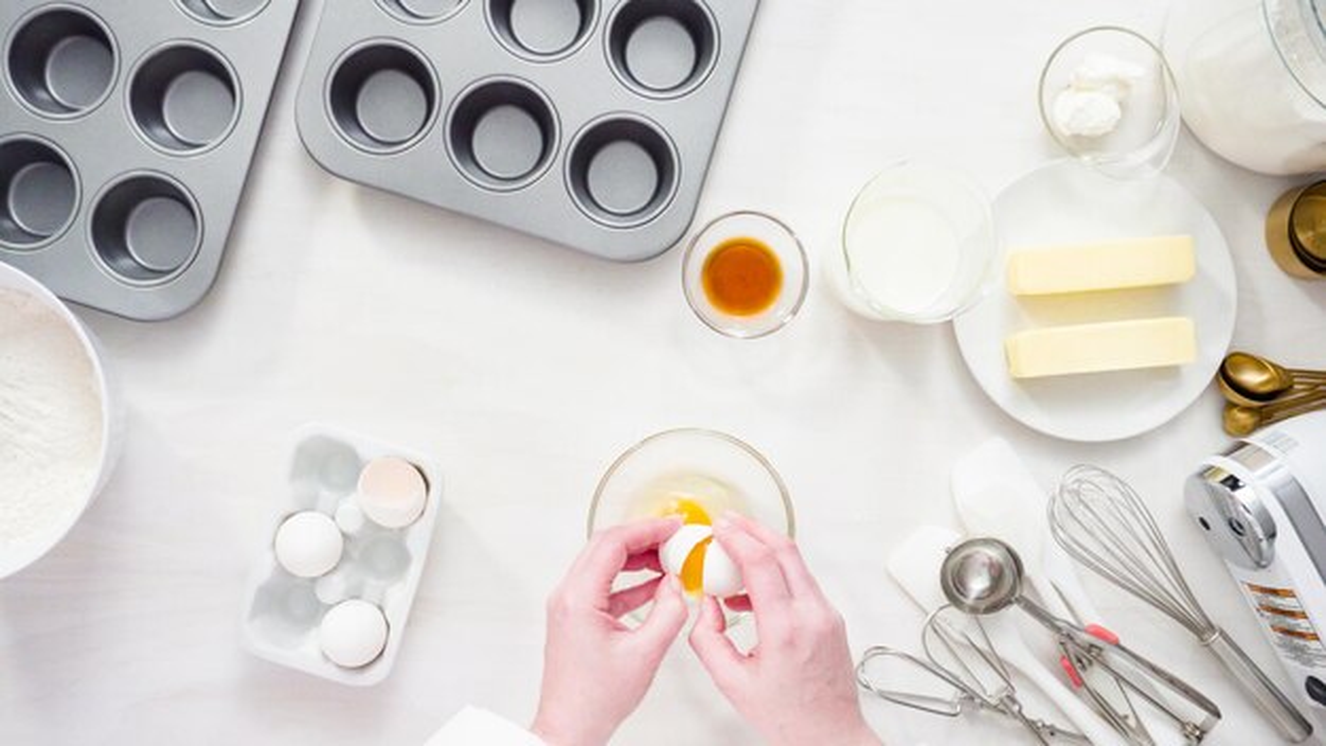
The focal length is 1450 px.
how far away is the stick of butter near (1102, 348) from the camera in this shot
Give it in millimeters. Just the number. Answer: 906
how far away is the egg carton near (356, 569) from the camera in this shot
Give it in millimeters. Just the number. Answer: 914
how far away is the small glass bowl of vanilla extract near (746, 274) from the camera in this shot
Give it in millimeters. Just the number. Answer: 928
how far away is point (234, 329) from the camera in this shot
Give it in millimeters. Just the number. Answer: 938
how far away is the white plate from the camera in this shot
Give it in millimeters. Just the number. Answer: 927
